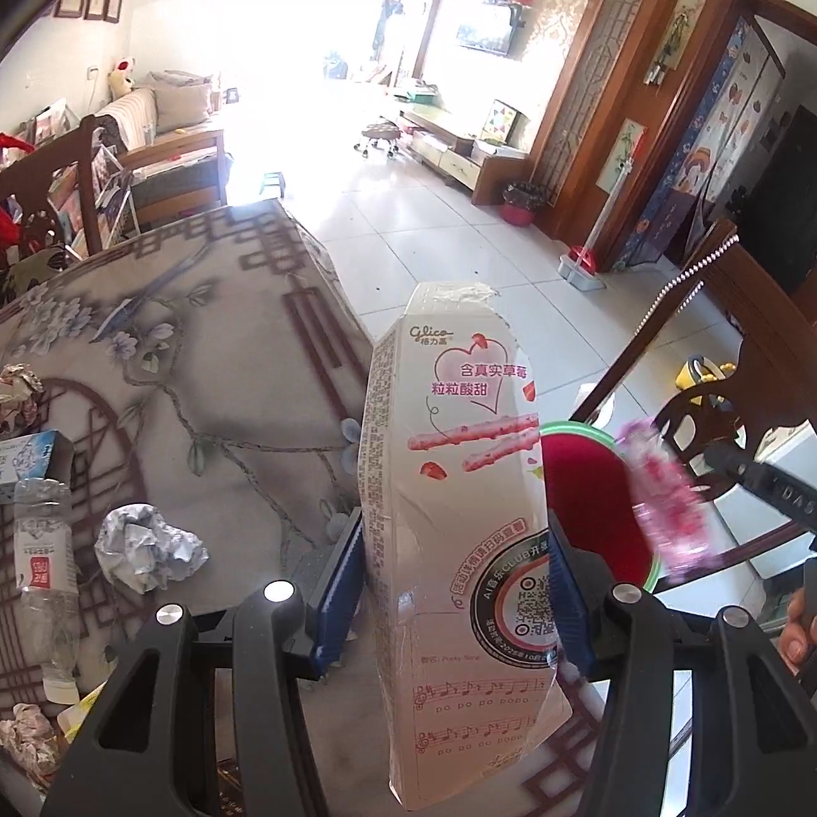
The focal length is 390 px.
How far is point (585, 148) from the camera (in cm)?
168.9
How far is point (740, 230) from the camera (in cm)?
241.8
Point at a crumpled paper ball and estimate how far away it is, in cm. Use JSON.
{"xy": [146, 547], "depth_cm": 17.5}
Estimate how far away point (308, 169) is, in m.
2.171
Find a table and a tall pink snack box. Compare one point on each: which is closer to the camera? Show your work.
Table: at (215, 390), depth ≈ 29.6 cm
Tall pink snack box: at (454, 503), depth ≈ 9.1 cm
Depths: 9.1 < 29.6
Closer to the camera: tall pink snack box
